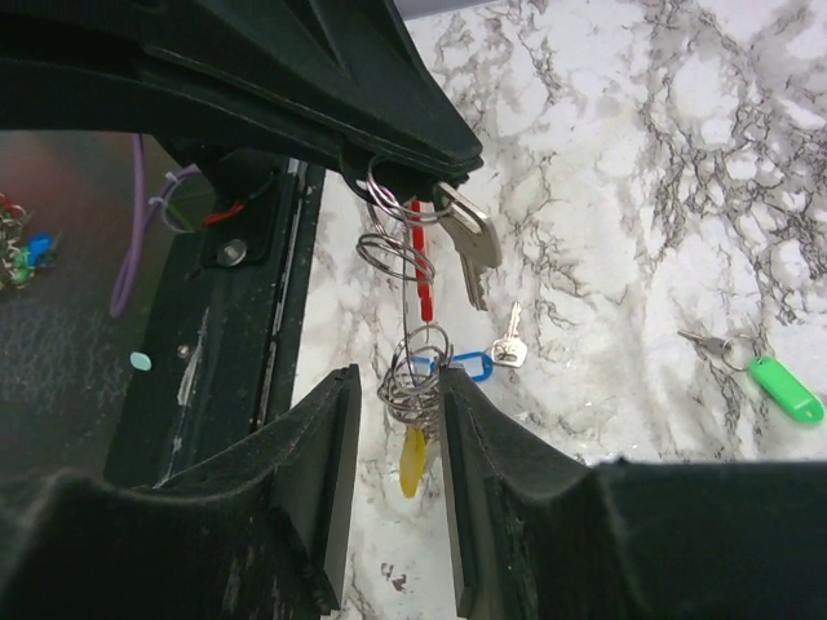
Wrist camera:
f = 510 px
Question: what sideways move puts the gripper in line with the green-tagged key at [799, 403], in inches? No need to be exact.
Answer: Right 9 in.

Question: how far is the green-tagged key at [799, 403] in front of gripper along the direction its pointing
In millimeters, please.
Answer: 70 mm.

